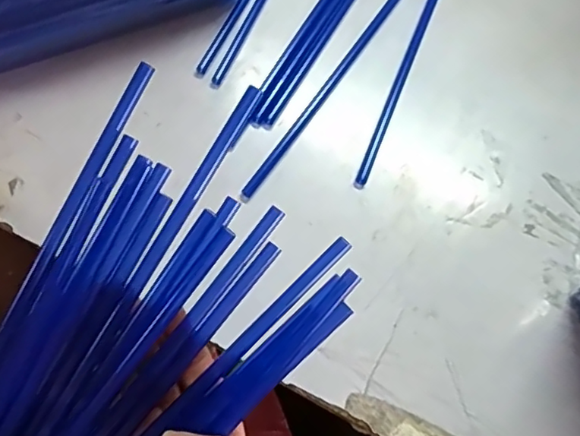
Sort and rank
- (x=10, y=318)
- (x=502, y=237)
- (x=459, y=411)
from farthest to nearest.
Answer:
1. (x=502, y=237)
2. (x=459, y=411)
3. (x=10, y=318)

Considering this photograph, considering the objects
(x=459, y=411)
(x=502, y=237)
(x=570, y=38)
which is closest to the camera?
(x=459, y=411)

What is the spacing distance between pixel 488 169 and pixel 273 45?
0.650 ft

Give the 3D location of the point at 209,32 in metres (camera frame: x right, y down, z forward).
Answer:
(-0.070, -0.160, 0.460)

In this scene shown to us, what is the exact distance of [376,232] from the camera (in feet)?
1.38

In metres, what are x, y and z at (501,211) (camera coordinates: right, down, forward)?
(0.155, -0.006, 0.438)

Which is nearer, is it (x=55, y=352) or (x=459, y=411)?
(x=55, y=352)

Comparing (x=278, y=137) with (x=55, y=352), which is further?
(x=278, y=137)

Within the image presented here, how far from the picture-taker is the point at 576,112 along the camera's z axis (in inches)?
18.62

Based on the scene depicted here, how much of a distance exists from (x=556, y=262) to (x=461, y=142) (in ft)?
0.36

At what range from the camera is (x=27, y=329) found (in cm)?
27.4

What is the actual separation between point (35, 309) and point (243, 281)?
10.8 centimetres

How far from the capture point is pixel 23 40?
404 millimetres

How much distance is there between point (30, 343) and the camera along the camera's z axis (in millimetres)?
275

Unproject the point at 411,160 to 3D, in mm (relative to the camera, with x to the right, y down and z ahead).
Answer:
(93, -46, 445)

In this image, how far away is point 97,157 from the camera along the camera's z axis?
275mm

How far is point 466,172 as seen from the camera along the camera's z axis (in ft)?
1.47

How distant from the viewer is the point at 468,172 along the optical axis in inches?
17.59

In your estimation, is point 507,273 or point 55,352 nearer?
point 55,352

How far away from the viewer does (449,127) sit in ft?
1.51

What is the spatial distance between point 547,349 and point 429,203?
0.12 m

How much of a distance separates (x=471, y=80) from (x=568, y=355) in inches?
8.71

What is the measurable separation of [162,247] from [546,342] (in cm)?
27.4
